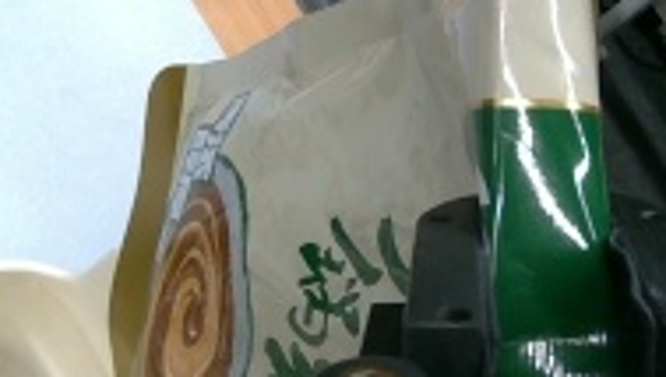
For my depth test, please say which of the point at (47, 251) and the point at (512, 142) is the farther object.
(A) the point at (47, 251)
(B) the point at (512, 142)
(A)
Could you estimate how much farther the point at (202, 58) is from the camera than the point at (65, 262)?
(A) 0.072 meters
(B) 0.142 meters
(A)
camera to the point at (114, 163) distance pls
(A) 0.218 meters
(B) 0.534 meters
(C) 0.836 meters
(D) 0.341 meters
(D)
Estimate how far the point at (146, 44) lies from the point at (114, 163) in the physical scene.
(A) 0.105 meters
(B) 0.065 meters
(B)
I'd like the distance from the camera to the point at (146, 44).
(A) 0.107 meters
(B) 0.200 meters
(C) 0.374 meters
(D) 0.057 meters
(C)
